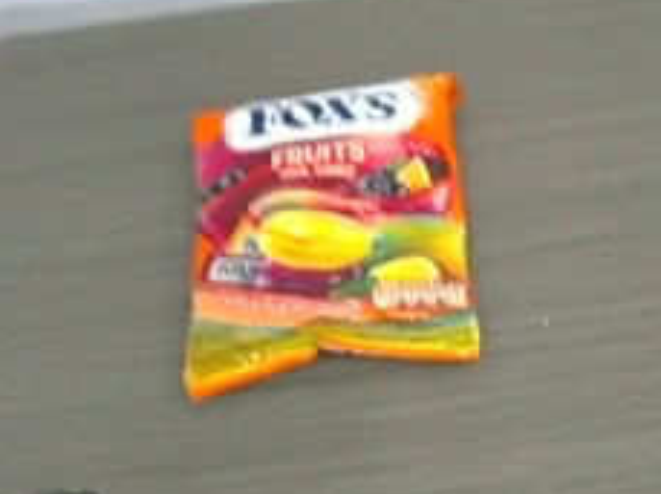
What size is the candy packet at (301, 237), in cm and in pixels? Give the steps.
True size ≈ 12.5 cm
Edge pixels: (195, 246), (465, 224)
Size in pixels = √((465 - 195)² + (246 - 224)²) = 271 px
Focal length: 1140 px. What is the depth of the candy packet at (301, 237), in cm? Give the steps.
Distance from the camera = focal length × true size / size in pixels = 1140 × 12.5 / 271 = 52.6 cm
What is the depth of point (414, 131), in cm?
54.1
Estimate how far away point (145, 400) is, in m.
0.514
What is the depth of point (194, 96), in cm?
59.8
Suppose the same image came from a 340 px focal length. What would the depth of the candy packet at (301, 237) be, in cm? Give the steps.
Distance from the camera = focal length × true size / size in pixels = 340 × 12.5 / 271 = 15.7 cm
